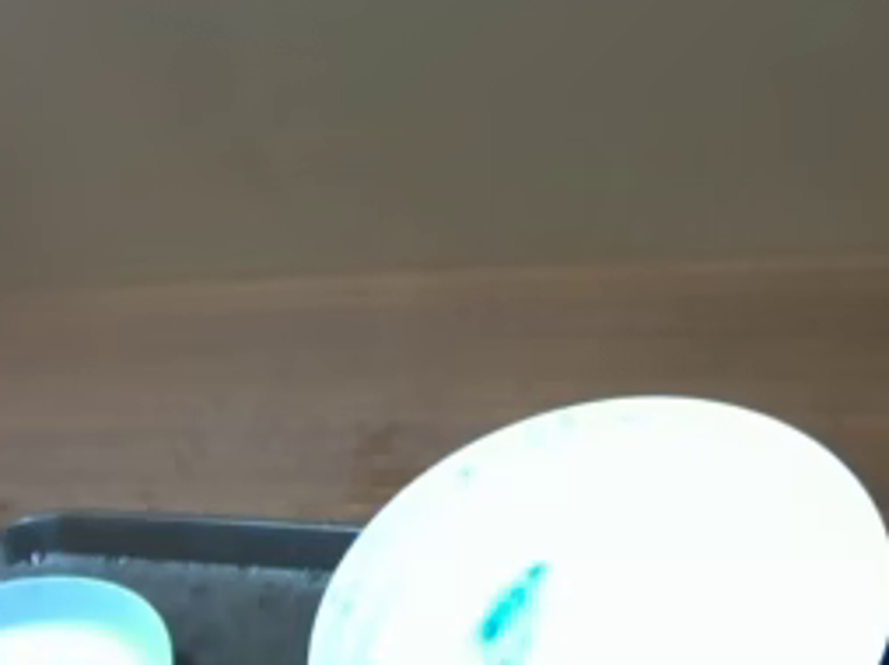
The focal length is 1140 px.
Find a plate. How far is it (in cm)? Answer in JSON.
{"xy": [603, 631], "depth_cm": 36.6}
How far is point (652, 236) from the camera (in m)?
0.662
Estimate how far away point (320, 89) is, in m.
0.691
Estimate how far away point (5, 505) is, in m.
0.556
